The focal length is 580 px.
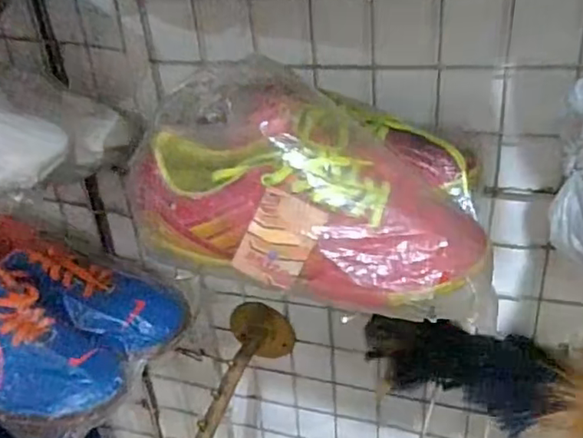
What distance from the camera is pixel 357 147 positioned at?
0.406 m

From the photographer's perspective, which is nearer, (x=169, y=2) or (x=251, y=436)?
(x=169, y=2)

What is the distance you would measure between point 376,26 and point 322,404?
431mm

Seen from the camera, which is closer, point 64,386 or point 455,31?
point 455,31

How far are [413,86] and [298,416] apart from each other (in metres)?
0.432

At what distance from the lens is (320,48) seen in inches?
18.37

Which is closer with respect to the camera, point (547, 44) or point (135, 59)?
point (547, 44)

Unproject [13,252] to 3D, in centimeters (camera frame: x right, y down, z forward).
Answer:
(-27.0, 3.3, 57.8)

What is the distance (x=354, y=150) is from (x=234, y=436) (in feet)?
1.635

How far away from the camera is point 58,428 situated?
1.507 ft

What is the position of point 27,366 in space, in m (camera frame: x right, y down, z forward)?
(-0.220, 0.124, 0.492)

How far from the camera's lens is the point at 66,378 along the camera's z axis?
486 mm

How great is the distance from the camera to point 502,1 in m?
0.406

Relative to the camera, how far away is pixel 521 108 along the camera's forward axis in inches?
17.21

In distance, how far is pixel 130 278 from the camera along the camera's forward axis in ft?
1.861

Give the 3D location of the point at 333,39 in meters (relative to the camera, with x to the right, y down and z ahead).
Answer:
(0.033, -0.140, 0.461)

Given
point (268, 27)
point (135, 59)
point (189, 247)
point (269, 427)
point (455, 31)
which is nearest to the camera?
point (189, 247)

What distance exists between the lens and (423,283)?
0.315 metres

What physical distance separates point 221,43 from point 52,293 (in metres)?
0.272

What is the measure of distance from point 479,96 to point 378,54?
0.276 ft

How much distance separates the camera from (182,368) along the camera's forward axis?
2.496 ft

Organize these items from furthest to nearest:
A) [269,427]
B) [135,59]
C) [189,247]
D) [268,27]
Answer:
[269,427] → [135,59] → [268,27] → [189,247]

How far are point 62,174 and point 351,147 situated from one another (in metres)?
0.221
